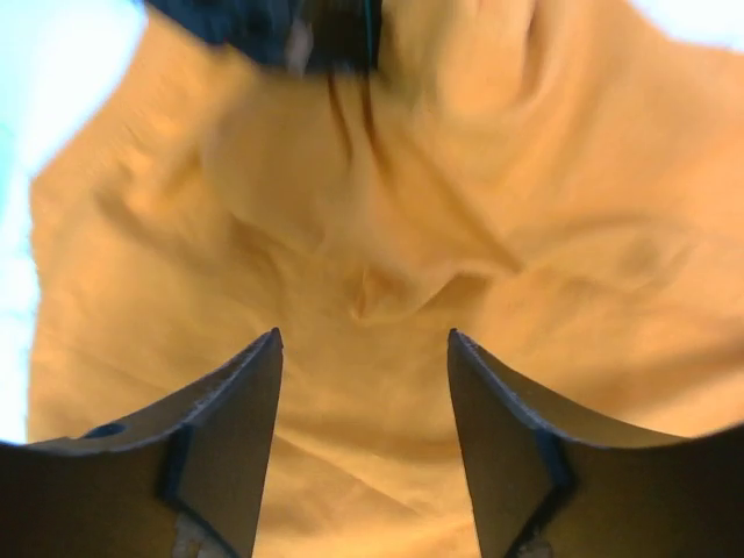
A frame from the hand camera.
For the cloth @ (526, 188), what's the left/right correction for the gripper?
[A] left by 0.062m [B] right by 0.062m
B
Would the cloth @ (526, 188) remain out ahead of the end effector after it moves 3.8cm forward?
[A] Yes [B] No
A
